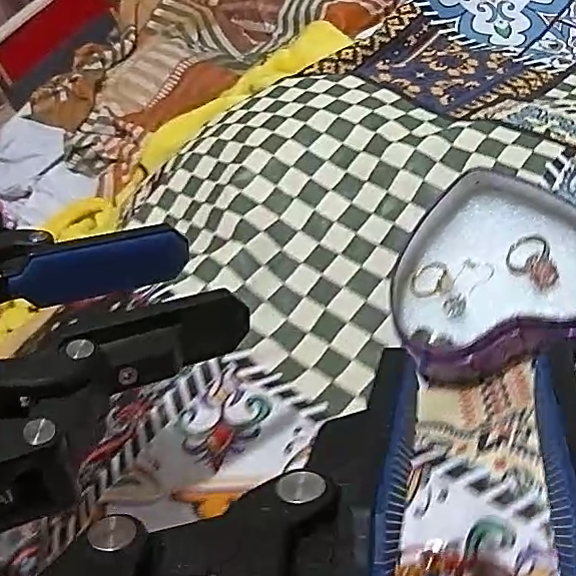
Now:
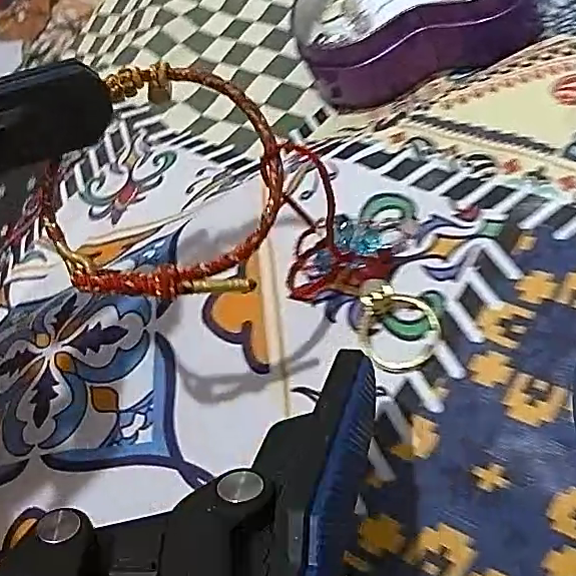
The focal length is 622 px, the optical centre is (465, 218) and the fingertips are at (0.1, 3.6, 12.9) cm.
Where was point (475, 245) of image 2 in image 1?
out of view
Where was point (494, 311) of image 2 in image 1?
out of view
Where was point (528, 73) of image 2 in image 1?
out of view
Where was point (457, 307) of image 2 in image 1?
out of view
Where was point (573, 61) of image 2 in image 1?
out of view
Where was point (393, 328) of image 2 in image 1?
out of view
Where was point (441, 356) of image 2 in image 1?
out of view
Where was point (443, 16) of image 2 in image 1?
[538, 325]
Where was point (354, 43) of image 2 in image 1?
[455, 347]
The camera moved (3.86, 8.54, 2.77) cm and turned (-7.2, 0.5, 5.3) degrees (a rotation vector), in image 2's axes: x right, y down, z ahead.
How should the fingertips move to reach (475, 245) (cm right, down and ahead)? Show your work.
Match in image 1: out of view, so can't triangulate
Depth ≈ 16.6 cm
Right of the camera = (x - centre x) × depth / focal length = (475 - 465) × 16.6 / 622 = 0.3 cm
Down from the camera = (y - centre y) × depth / focal length = (245 - 218) × 16.6 / 622 = 0.7 cm
Offset = (right, down, depth) - fingertips = (0.3, 0.7, 16.6) - (0.1, 3.6, 12.9) = (0.2, -2.9, 3.7) cm
Between the fingers? no
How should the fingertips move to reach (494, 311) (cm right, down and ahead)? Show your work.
Match in image 1: out of view, so can't triangulate
Depth ≈ 15.2 cm
Right of the camera = (x - centre x) × depth / focal length = (494 - 465) × 15.2 / 622 = 0.7 cm
Down from the camera = (y - centre y) × depth / focal length = (311 - 218) × 15.2 / 622 = 2.3 cm
Offset = (right, down, depth) - fingertips = (0.7, 2.3, 15.2) - (0.1, 3.6, 12.9) = (0.6, -1.3, 2.3) cm
Between the fingers? no
